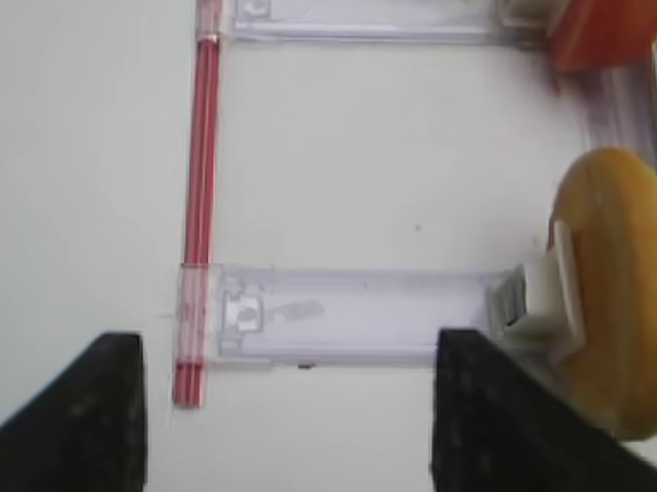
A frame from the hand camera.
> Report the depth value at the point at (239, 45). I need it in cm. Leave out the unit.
36.4
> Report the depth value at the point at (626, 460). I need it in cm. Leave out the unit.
8.5
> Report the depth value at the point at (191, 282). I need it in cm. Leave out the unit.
32.8
